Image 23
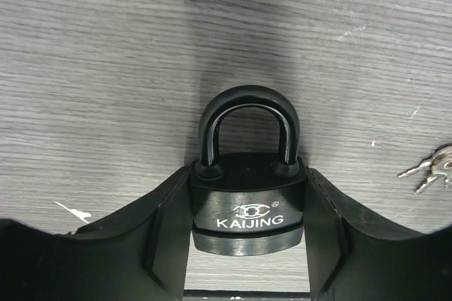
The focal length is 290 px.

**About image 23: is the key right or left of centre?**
right

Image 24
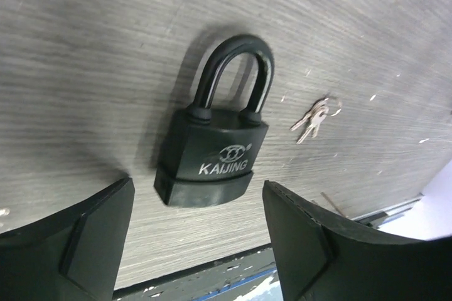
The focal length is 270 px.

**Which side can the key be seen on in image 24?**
right

